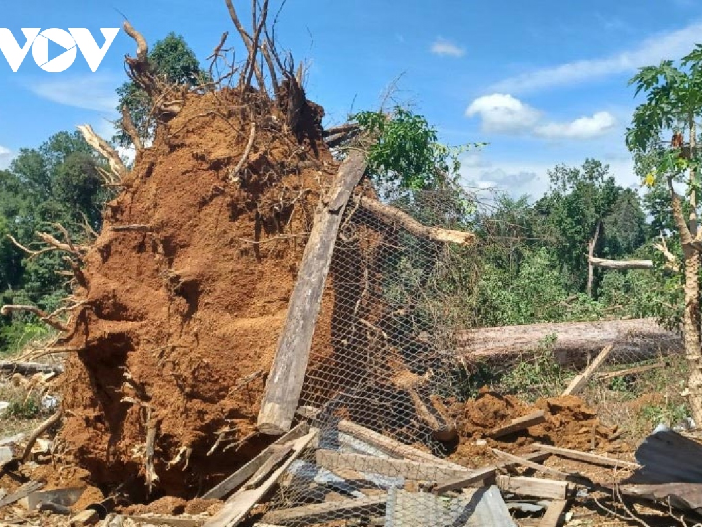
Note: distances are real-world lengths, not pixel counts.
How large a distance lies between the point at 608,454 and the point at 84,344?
4.90 meters

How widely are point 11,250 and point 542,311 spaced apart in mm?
24372

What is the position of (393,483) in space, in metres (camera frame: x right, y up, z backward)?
(0.33, -1.70, -5.84)

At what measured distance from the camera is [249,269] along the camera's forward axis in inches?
266

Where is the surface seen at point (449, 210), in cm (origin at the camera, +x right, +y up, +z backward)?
(95, 51, -726)

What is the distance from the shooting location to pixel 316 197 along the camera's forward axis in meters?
7.09

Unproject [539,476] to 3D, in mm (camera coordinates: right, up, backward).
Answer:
(1546, -1744, -6160)

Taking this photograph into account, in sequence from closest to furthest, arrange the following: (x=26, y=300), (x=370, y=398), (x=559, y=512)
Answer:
(x=559, y=512) → (x=370, y=398) → (x=26, y=300)

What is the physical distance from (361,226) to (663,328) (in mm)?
4611

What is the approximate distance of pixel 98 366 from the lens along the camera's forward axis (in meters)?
6.91

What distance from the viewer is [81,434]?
688cm

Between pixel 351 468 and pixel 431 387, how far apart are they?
4.93 feet

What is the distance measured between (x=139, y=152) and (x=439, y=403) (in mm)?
3804

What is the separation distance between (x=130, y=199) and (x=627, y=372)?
6184mm

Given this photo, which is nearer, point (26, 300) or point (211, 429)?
point (211, 429)

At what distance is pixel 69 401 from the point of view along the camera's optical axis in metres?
7.14

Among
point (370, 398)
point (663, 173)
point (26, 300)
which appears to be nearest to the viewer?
point (370, 398)

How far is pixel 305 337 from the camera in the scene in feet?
20.7

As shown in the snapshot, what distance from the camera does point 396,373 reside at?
671 centimetres

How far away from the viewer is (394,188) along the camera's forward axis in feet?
24.1

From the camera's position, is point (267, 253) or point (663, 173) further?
point (663, 173)

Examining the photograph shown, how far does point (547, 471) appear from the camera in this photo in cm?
606
